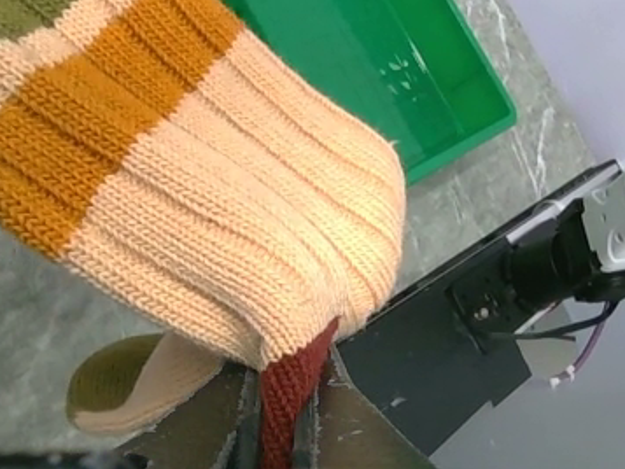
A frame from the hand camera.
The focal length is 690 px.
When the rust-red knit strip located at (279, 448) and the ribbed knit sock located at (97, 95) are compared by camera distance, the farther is the ribbed knit sock.
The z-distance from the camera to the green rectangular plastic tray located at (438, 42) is 69 cm.
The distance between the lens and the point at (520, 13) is 88 cm.
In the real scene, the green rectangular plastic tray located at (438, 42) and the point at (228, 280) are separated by 63 cm, point to point.
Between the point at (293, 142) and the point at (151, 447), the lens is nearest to the point at (151, 447).
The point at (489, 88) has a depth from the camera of 67 cm.
